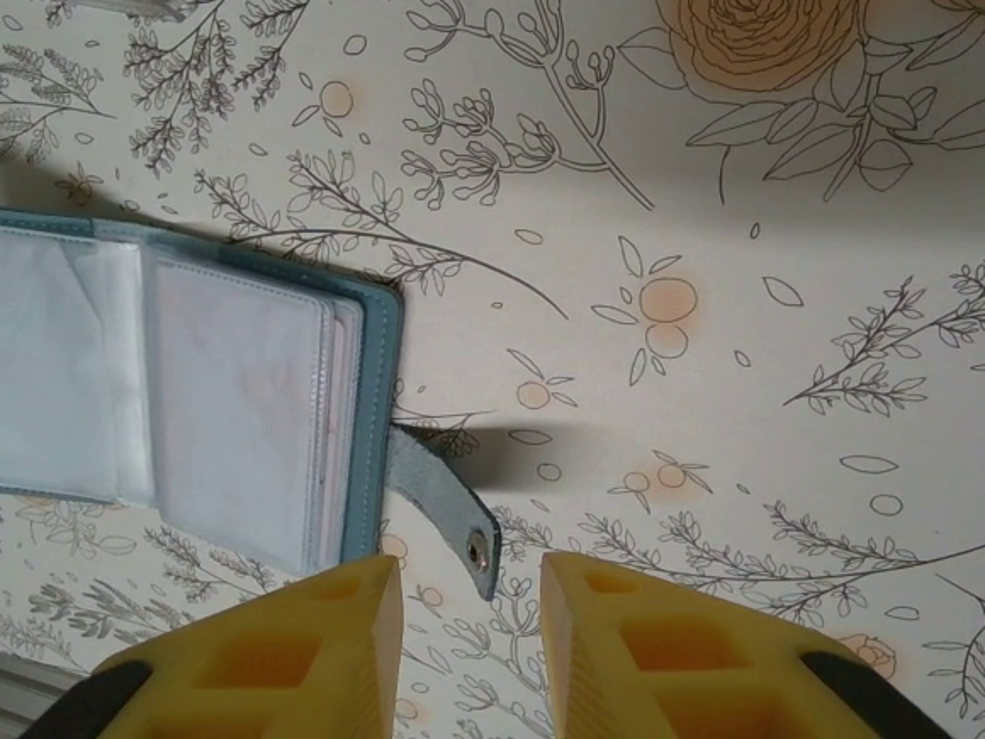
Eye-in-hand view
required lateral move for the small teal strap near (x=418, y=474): left
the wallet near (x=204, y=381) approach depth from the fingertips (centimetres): 10.3
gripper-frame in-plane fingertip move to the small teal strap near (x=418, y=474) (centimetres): left: 1.3 and down: 4.5
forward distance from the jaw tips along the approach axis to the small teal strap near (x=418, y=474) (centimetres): 8.4
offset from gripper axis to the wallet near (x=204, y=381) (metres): left: 0.077 and down: 0.025
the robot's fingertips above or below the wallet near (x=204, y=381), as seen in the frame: below
